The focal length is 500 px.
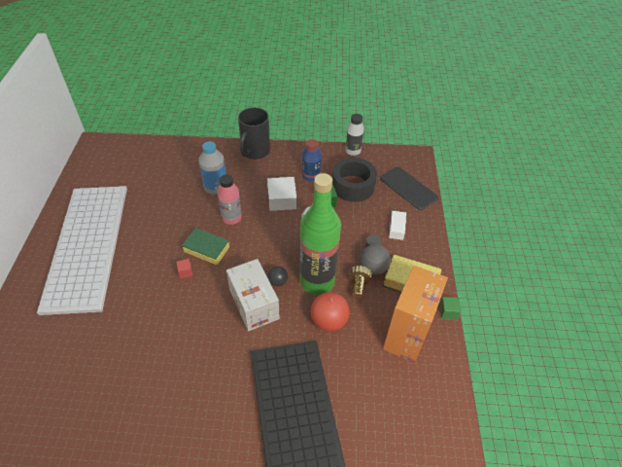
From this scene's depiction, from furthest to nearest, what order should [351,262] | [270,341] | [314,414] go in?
1. [351,262]
2. [270,341]
3. [314,414]

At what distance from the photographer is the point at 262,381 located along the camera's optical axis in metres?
0.93

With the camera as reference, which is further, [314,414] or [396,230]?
[396,230]

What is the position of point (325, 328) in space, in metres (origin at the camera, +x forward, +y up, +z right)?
(0.983, -0.184, 0.027)

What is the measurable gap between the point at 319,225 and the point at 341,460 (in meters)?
0.40

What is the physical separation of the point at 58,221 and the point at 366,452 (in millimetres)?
868

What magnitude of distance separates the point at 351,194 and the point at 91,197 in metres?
0.63

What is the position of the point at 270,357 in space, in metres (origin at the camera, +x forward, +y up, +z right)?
(0.957, -0.236, -0.077)

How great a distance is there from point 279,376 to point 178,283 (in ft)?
1.02

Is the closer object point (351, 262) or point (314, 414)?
point (314, 414)

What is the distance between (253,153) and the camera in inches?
52.00

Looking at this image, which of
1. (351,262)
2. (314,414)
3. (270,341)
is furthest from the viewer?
(351,262)

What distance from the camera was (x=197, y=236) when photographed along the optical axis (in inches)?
44.48

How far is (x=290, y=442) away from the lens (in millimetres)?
862

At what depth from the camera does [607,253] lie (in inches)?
86.29

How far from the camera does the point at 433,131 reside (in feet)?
8.81

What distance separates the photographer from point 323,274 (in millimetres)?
1015

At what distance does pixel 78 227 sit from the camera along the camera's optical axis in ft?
3.77

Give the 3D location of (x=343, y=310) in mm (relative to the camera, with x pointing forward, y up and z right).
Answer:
(977, -149, 62)

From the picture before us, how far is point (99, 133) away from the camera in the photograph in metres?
1.39

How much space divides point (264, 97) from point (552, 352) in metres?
1.92

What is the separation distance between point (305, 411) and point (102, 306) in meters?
0.47
